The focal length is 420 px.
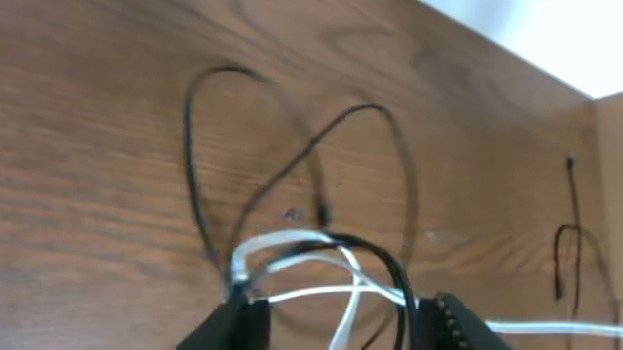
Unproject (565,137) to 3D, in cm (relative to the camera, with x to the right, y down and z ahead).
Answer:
(46.9, -7.0, 73.4)

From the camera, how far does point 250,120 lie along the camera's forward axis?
375 mm

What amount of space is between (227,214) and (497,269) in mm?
396

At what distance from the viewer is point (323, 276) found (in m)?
0.40

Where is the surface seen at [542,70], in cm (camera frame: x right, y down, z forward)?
(41.4, -18.8, 71.4)

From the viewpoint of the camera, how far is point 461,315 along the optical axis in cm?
7.9

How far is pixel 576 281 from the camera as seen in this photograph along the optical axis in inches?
26.79

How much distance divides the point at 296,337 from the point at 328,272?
65mm

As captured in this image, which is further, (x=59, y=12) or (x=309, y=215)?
(x=309, y=215)

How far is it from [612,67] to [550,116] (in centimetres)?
14.1

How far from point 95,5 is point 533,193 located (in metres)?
0.62

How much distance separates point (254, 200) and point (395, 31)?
0.28 meters

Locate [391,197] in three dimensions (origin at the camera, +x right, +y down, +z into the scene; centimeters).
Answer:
(9.0, 2.5, 46.1)

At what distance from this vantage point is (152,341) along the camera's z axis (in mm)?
308

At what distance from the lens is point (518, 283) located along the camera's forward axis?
58.0 cm

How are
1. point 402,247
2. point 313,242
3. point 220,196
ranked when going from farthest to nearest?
point 402,247
point 313,242
point 220,196

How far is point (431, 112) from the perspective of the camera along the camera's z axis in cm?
51.9

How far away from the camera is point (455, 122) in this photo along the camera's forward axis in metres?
0.55

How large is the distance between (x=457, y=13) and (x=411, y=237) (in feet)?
1.06

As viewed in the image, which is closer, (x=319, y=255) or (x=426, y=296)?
(x=319, y=255)

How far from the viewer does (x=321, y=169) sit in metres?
0.41

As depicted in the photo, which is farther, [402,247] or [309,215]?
[402,247]

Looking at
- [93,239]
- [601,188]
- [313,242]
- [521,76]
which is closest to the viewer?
[93,239]
